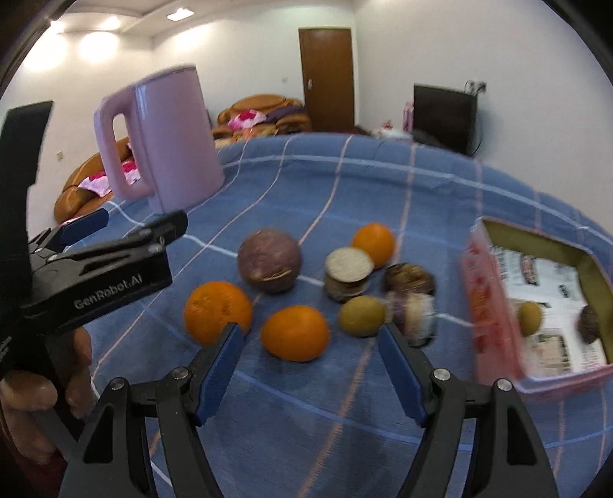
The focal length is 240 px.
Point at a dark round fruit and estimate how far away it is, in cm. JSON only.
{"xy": [269, 254], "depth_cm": 15.7}
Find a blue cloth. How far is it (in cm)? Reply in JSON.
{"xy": [326, 428], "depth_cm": 10.7}
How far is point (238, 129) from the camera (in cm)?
273.6
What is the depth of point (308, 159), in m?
0.300
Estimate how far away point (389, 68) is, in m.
1.957
